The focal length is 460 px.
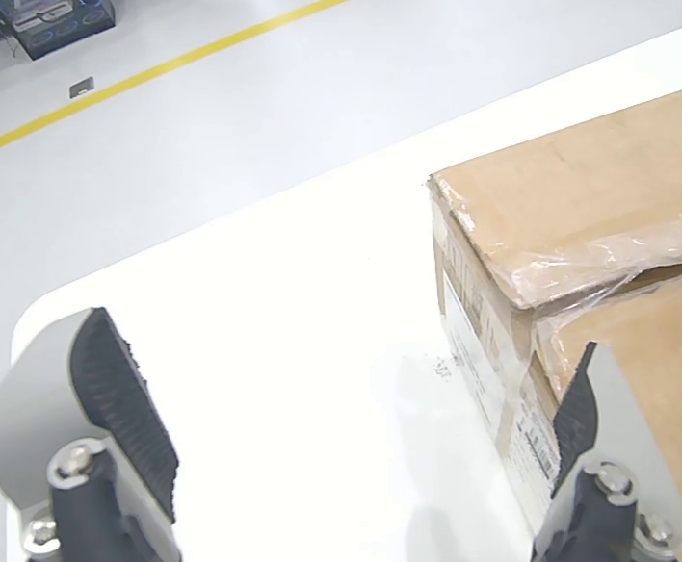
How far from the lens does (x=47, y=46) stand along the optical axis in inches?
102.97

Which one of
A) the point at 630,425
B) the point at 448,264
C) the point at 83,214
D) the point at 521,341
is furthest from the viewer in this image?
the point at 83,214

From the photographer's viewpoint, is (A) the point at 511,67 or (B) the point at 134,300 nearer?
(B) the point at 134,300

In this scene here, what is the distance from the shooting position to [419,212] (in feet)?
1.609

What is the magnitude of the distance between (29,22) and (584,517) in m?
3.302

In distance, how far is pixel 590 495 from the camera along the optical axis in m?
0.076

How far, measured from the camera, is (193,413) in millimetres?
411

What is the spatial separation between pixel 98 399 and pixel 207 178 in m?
1.683

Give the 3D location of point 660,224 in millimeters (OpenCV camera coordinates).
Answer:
(163, -29, 229)

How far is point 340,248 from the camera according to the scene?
0.487 metres

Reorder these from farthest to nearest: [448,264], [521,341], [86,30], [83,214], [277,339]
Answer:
[86,30]
[83,214]
[277,339]
[448,264]
[521,341]

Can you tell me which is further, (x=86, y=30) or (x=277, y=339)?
(x=86, y=30)

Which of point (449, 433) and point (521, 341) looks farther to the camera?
point (449, 433)

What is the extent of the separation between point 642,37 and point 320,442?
201.1cm

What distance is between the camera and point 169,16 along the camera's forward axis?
2.577m

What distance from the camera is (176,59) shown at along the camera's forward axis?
2269 mm

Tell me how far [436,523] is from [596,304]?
203 mm

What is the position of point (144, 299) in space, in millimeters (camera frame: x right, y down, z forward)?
(-213, 20, 503)

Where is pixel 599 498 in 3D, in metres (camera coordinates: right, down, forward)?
(0.045, 0.038, 0.075)

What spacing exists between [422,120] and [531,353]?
1548mm

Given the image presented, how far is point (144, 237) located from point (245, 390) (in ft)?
4.249

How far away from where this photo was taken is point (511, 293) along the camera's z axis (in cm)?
22.2

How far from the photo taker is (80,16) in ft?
8.516
